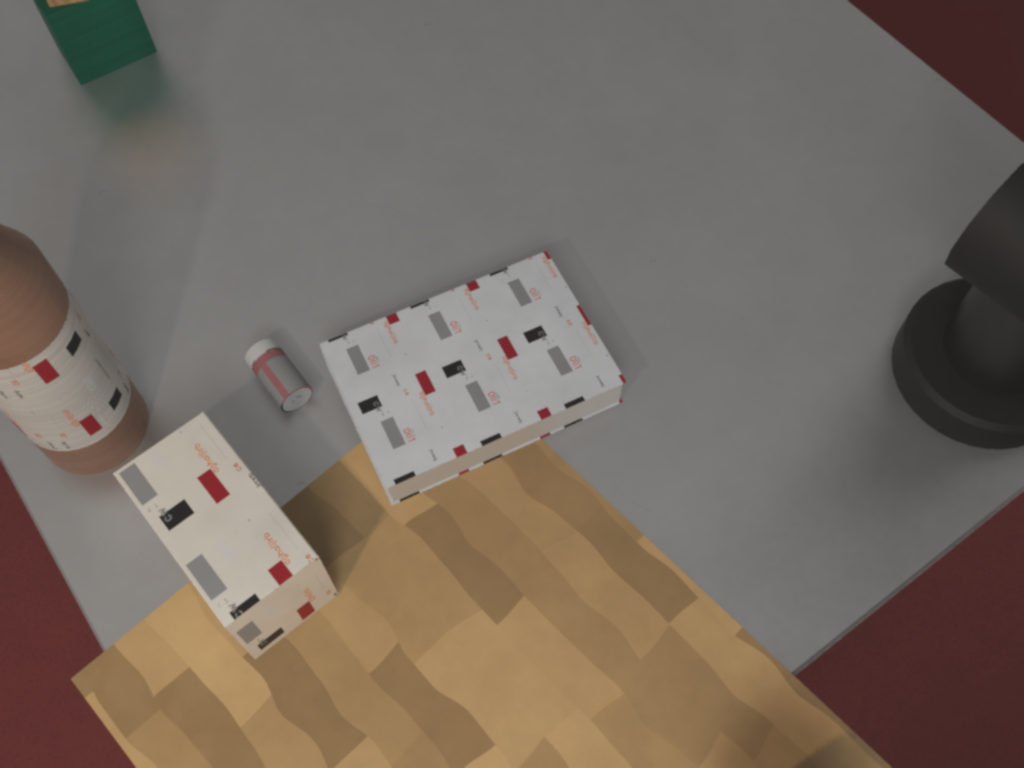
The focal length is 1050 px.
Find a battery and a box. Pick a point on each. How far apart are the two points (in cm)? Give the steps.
Battery: at (278, 375), depth ≈ 74.1 cm
Box: at (227, 535), depth ≈ 62.9 cm
Difference across the image ≈ 9.7 cm
Depth difference = 74.1 − 62.9 = 11.2 cm
Total distance = √(difference across the image² + depth difference²) = √(9.7² + 11.2²) = 14.8 cm
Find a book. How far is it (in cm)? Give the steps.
Position in the image: (471, 375)
Opposite edges: (355, 425), (588, 320)
Size in the image = √((588 − 355)² + (425 − 320)²) = 256 px
Real size ≈ 18.1 cm
Depth = focal length × real size ÷ size in the image = 1050 × 18.1 ÷ 256 = 74.2 cm
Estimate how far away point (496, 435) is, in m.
0.710
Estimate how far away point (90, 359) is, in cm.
65.4
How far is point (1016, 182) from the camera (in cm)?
60.8
